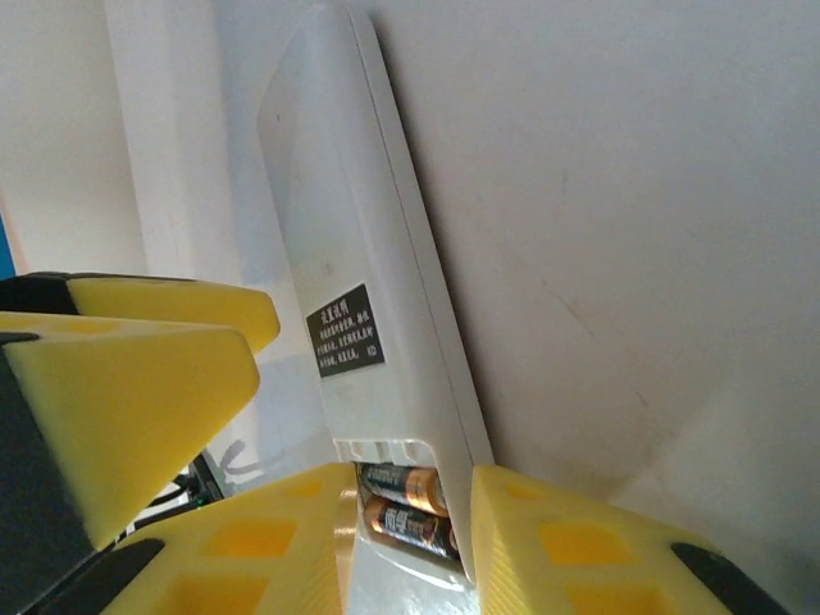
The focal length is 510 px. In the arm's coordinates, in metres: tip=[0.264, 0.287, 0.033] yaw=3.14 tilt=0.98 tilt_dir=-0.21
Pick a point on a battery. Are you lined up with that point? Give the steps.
Battery: at (414, 487)
Going straight down, the gripper lands at: (446, 473)
Gap right in the picture ≈ -0.009 m
Gap up in the picture ≈ -0.008 m
Picture right, in the arm's axes = (cos(yaw), sin(yaw)) = (cos(3.14), sin(3.14)) = (-1.000, 0.002)
Picture up, in the arm's axes = (-sin(yaw), cos(yaw)) = (-0.002, -1.000)
Move = gap right · picture right + gap up · picture up = -0.009 · (-1.000, 0.002) + (-0.008) · (-0.002, -1.000) = (0.009, 0.008) m
Goal = tip + move = (0.264, 0.287) + (0.009, 0.008) = (0.273, 0.295) m
Distance to move = √(0.009² + 0.008²) = 0.012 m
Lined up (within 0.02 m)? 0.012 < 0.02, so yes
